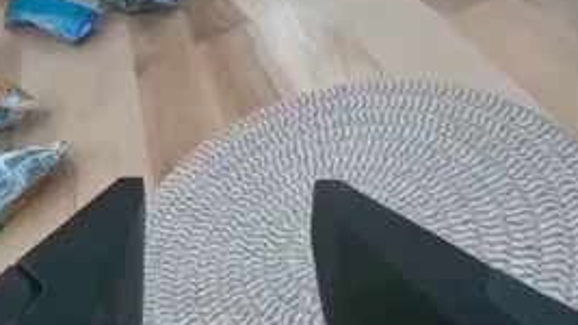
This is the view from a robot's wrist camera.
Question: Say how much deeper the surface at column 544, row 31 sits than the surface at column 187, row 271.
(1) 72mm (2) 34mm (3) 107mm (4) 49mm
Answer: 1

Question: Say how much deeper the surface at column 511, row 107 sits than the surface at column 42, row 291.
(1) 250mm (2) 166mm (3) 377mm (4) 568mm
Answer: 1

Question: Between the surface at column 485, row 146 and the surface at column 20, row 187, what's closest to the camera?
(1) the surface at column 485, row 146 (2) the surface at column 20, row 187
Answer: 1

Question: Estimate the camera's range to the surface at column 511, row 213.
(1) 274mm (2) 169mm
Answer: 1

